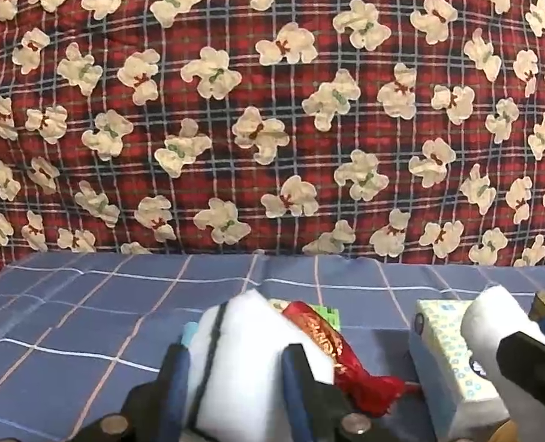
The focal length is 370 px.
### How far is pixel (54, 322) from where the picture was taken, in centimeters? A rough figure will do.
31 cm

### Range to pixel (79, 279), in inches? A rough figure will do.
17 in

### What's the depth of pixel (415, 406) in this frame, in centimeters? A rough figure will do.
23 cm

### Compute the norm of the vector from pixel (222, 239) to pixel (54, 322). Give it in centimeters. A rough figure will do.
26 cm

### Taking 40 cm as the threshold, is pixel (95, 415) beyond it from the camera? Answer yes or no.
No

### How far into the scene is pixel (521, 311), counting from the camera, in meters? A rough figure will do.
0.13 m

